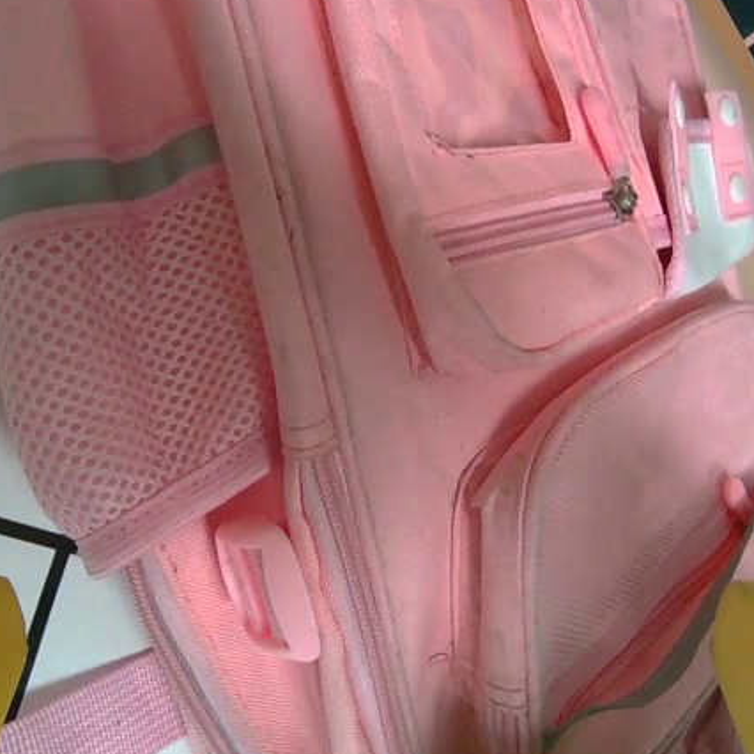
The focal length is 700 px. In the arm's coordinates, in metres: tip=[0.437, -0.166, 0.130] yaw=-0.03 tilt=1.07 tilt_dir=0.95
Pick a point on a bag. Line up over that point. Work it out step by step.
Bag: pixel (367, 222)
Going straight down, the gripper lands at: (21, 614)
Offset right in the image ≈ 0.027 m
Offset up in the image ≈ 0.083 m
Image right, in the arm's axes = (cos(yaw), sin(yaw)) = (cos(-0.03), sin(-0.03)) = (1.000, -0.030)
Image up, in the arm's axes = (-sin(yaw), cos(yaw)) = (0.030, 1.000)
Move = offset right × image right + offset up × image up = 0.027 × (1.000, -0.030) + 0.083 × (0.030, 1.000) = (0.029, 0.082) m
New position = tip + move = (0.437, -0.166) + (0.029, 0.082) = (0.466, -0.084) m
Distance to move = √(0.029² + 0.082²) = 0.087 m
Lined up to begin with (within 0.02 m)? 0.087 ≥ 0.02, so no
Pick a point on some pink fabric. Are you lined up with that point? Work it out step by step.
Pink fabric: pixel (115, 723)
Going straight down, the gripper lands at: (21, 614)
Offset right in the image ≈ 0.029 m
Offset up in the image ≈ -0.027 m
Image right, in the arm's axes = (cos(yaw), sin(yaw)) = (cos(-0.03), sin(-0.03)) = (1.000, -0.030)
Image up, in the arm's axes = (-sin(yaw), cos(yaw)) = (0.030, 1.000)
Move = offset right × image right + offset up × image up = 0.029 × (1.000, -0.030) + (-0.027) × (0.030, 1.000) = (0.028, -0.028) m
New position = tip + move = (0.437, -0.166) + (0.028, -0.028) = (0.465, -0.194) m
Distance to move = √(0.028² + (-0.028)²) = 0.040 m
Lined up (within 0.02 m)? 0.040 ≥ 0.02, so no
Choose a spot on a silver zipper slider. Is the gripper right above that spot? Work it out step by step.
Silver zipper slider: pixel (622, 197)
Going straight down, the gripper lands at: (21, 614)
Offset right in the image ≈ 0.124 m
Offset up in the image ≈ 0.127 m
Image right, in the arm's axes = (cos(yaw), sin(yaw)) = (cos(-0.03), sin(-0.03)) = (1.000, -0.030)
Image up, in the arm's axes = (-sin(yaw), cos(yaw)) = (0.030, 1.000)
Move = offset right × image right + offset up × image up = 0.124 × (1.000, -0.030) + 0.127 × (0.030, 1.000) = (0.128, 0.123) m
New position = tip + move = (0.437, -0.166) + (0.128, 0.123) = (0.565, -0.043) m
Distance to move = √(0.128² + 0.123²) = 0.178 m
Lined up (within 0.02 m)? 0.178 ≥ 0.02, so no
